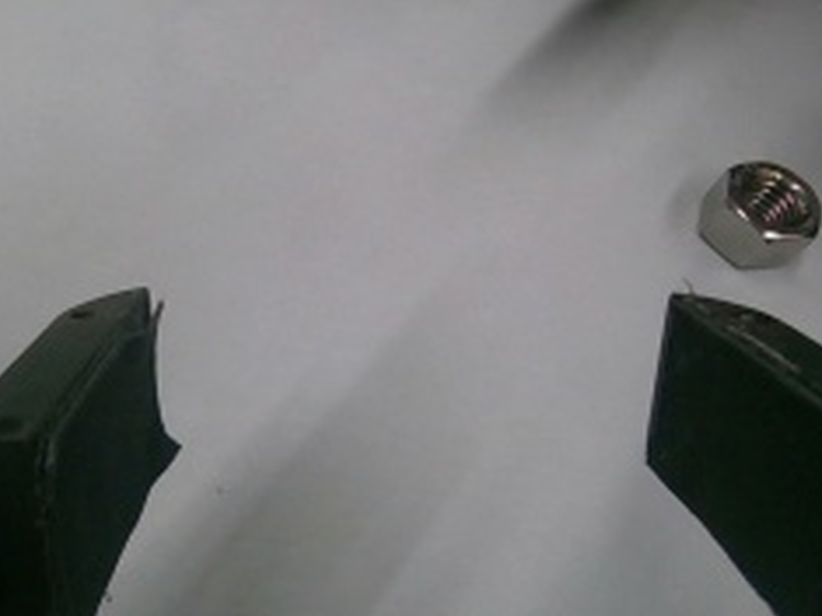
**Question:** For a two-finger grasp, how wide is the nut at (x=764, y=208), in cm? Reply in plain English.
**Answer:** The true width of the nut at (x=764, y=208) is 2.3 centimeters.

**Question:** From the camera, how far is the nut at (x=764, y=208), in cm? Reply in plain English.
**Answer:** The estimated depth of the nut at (x=764, y=208) from the camera is 16.2 centimeters.

